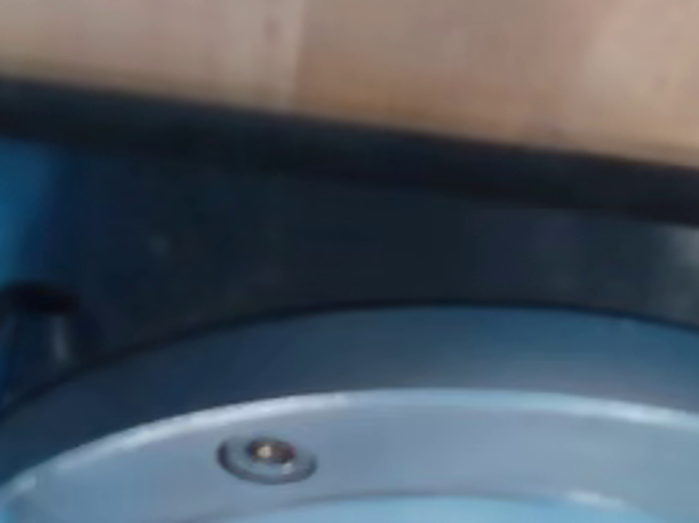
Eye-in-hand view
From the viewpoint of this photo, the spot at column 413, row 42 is 13 centimeters away.
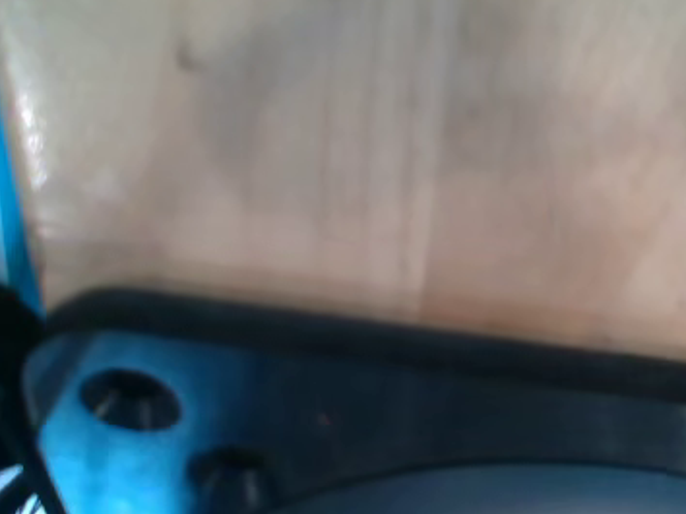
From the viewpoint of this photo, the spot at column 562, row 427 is 13 centimeters away.
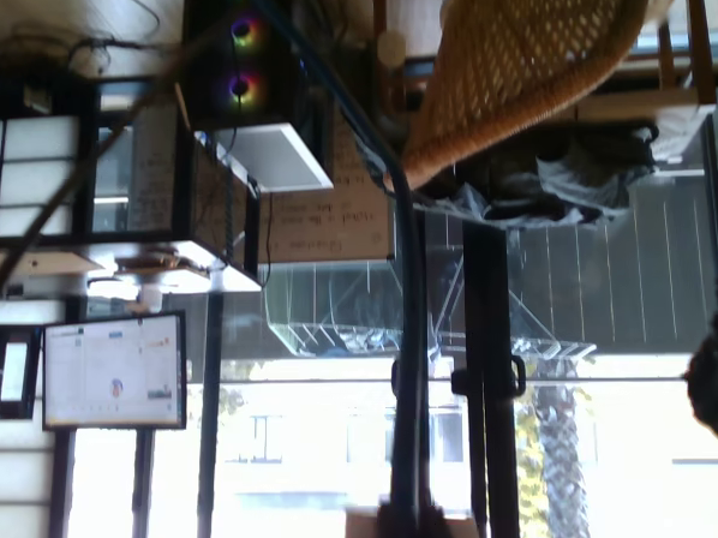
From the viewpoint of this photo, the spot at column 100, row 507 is 275 centimeters away.
